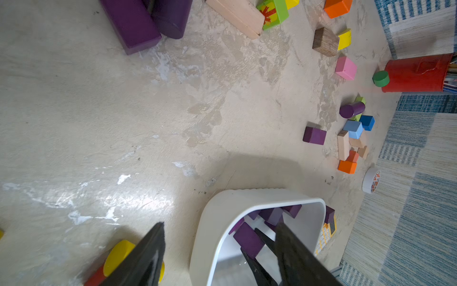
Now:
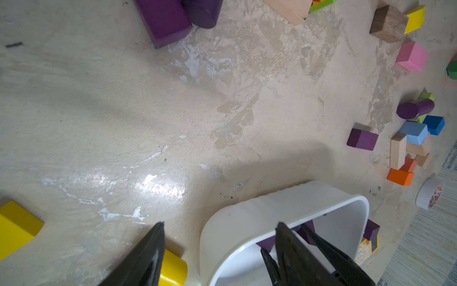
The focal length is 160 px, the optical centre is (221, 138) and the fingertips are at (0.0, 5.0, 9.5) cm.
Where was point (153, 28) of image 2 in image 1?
[124, 36]
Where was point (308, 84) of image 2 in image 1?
[267, 89]
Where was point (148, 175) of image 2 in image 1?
[122, 175]
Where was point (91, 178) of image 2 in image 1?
[60, 180]
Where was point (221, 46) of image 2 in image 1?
[188, 54]
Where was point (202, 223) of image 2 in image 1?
[178, 220]
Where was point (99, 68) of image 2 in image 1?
[69, 71]
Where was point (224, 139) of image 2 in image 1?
[195, 138]
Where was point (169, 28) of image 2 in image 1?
[140, 37]
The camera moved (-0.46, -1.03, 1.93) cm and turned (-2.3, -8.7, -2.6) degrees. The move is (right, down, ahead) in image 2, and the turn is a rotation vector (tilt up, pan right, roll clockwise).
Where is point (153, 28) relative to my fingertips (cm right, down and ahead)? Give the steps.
In image 1: (124, 36)
Lens distortion: small
Without the rotation = (124, 36) rotated by (2.3, 8.7, 2.6) degrees = (157, 31)
Disparity in x = 157 - 153 = 4 px, too small to triangulate
Depth ~ 11.2 cm
Right of the camera ~ -4.7 cm
Down from the camera ~ -7.2 cm
From the fingertips = (right, down, depth) - fingertips = (-4.7, -7.2, 11.2) - (0.0, 5.0, 9.5) = (-4.7, -12.2, 1.7) cm
Between the fingers? no
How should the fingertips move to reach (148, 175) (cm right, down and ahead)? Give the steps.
In image 1: (122, 175)
Lens distortion: small
Without the rotation = (122, 175) rotated by (2.3, 8.7, 2.6) degrees = (152, 162)
Disparity in y = 162 - 175 = -13 px
Pixels from centre = 162 - 138 = 24 px
Depth = (focal length * move down - pixels from centre * move ahead) / disparity = (160 * (-1.03) - 24 * 1.93) / (-13) = (-164.8 - 46.32) / (-13) = -211.12 / (-13) = 16.2 cm
Right of the camera ~ -7.3 cm
Down from the camera ~ 3.5 cm
From the fingertips = (right, down, depth) - fingertips = (-7.3, 3.5, 16.2) - (0.0, 5.0, 9.5) = (-7.3, -1.5, 6.7) cm
Between the fingers? no
